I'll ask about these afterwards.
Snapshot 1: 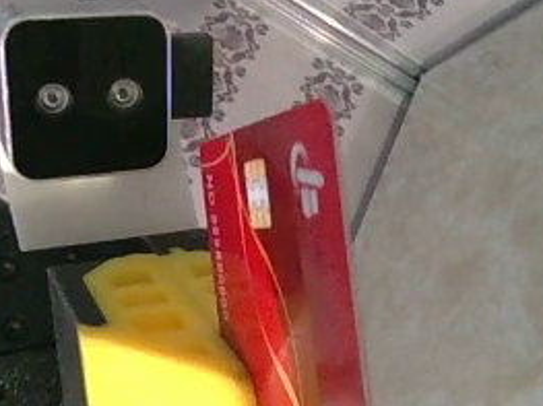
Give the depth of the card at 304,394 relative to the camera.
11.9 cm
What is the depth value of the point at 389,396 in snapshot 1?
62.3 cm
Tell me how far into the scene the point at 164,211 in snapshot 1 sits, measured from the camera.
22.0 cm
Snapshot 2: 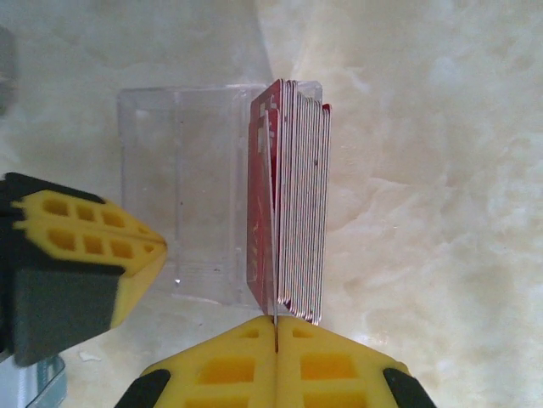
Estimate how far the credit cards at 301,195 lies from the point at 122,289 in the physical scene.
8.0 cm
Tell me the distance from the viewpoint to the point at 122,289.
13.2 cm
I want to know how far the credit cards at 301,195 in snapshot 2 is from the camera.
12.7 cm
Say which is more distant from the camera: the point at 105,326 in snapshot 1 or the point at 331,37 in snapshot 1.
The point at 331,37 in snapshot 1
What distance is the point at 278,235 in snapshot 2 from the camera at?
12.8 cm
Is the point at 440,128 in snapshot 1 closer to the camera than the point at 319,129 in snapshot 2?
No
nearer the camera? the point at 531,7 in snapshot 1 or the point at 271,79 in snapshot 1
The point at 531,7 in snapshot 1
